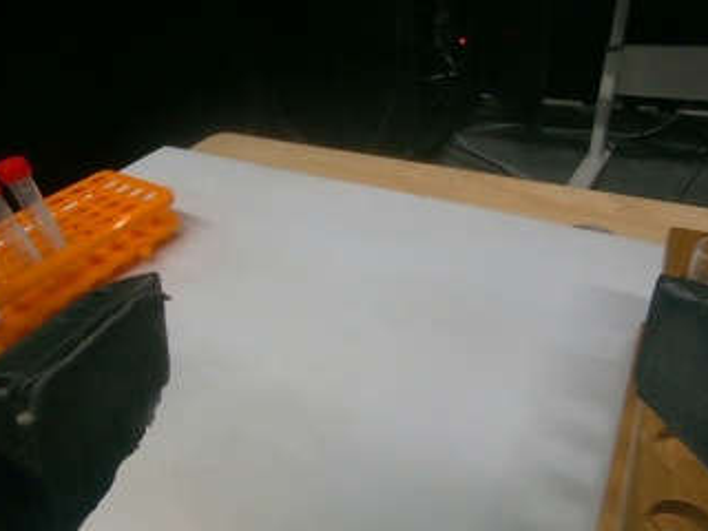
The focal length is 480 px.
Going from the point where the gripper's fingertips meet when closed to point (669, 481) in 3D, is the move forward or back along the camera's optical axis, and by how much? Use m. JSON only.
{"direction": "forward", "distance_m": 0.039}

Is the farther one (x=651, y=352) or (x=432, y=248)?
(x=432, y=248)

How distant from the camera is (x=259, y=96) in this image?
1.652 meters

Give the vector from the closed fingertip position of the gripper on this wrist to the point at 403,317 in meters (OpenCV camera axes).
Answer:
(0.028, 0.029, 0.232)

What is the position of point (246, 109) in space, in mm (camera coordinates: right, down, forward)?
(-371, -540, 1658)

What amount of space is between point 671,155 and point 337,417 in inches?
70.01

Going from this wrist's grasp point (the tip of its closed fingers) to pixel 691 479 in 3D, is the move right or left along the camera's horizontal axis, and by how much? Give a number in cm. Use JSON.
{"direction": "right", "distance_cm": 9.8}

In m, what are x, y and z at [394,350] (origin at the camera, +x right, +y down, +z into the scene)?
(0.027, 0.057, 0.322)

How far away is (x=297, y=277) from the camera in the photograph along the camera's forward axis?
15.64 inches

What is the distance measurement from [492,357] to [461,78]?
1862mm

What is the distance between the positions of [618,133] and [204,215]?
1736 millimetres

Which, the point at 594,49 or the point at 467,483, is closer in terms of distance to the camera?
the point at 467,483

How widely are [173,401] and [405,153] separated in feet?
4.985

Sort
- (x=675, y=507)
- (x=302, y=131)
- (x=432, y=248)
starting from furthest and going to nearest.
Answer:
(x=302, y=131)
(x=432, y=248)
(x=675, y=507)

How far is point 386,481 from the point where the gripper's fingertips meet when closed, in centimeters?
17.6

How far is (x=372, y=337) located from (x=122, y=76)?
3.733ft

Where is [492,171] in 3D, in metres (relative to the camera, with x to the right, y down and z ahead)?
(0.491, -0.334, 1.709)

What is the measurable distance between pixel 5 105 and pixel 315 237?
0.858 metres

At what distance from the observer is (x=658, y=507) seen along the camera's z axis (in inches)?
5.89

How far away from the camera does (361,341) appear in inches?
13.08

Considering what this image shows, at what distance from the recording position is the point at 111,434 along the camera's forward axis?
7.1 centimetres

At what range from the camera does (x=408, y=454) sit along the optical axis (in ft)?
0.862

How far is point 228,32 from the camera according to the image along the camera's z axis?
1.505 meters

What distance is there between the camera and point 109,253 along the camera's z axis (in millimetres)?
421

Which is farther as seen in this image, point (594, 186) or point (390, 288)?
point (594, 186)

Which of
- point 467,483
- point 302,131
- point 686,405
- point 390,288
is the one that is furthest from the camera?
point 302,131

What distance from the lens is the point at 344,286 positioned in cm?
38.1
